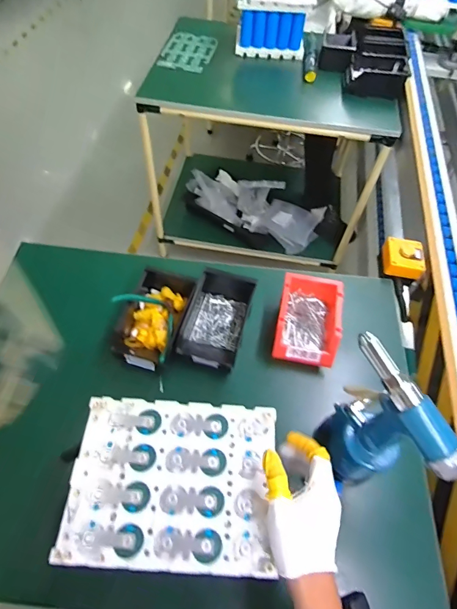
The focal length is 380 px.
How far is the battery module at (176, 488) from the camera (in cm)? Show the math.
Opposite edges: (47, 560), (271, 560)
True size ≈ 26.4 cm
Size in pixels = 271 - 47 = 224 px
Distance = focal length · true size / size in pixels = 380 · 26.4 / 224 = 44.8 cm
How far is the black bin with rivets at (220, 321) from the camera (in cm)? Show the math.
Opposite edges: (227, 272), (201, 364)
True size ≈ 17.8 cm
Size in pixels = √((227 - 201)² + (364 - 272)²) = 96 px
Distance = focal length · true size / size in pixels = 380 · 17.8 / 96 = 70.5 cm
